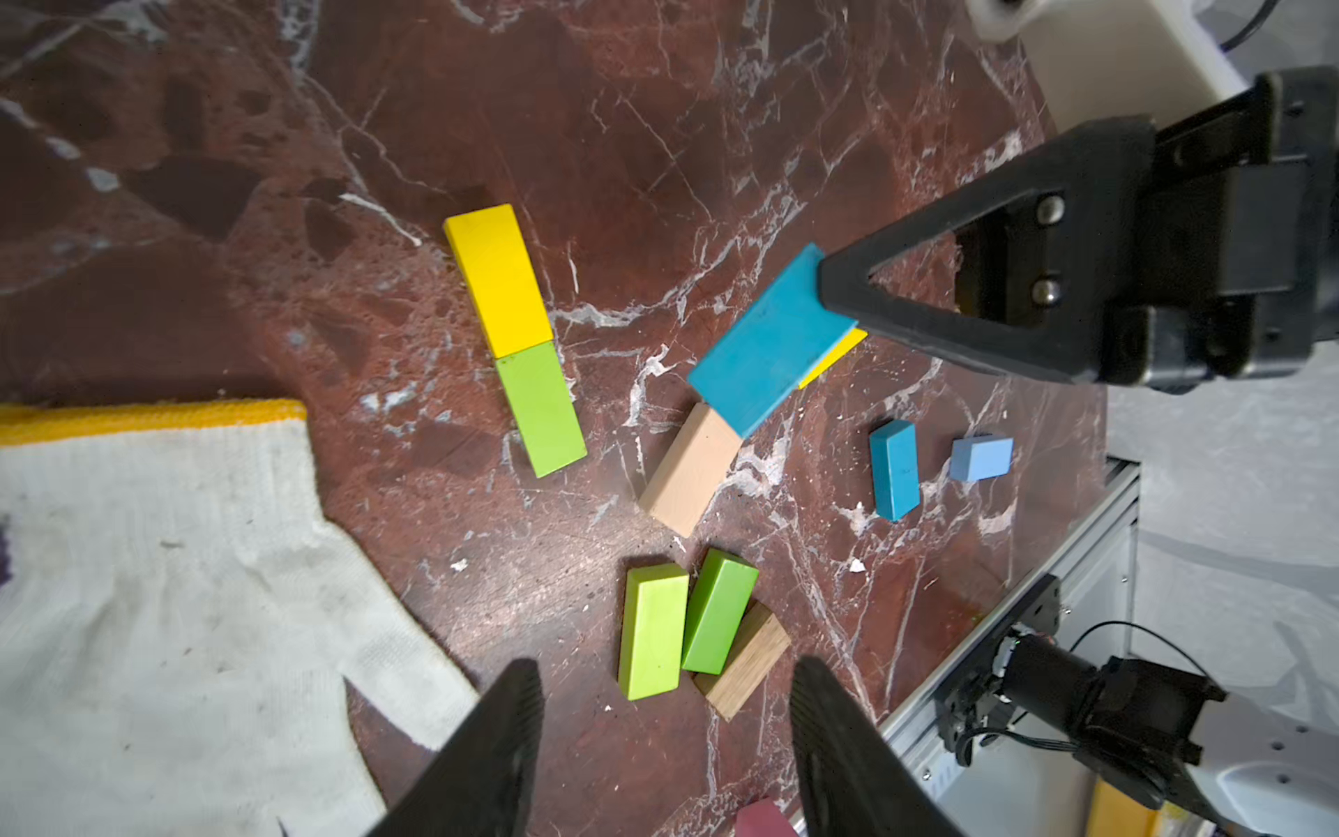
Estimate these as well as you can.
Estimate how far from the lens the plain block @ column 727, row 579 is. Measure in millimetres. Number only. 257
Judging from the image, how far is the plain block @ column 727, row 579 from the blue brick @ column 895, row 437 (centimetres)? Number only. 14.8
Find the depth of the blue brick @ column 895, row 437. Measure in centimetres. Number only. 31.2
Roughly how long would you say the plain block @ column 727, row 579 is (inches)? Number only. 2.5
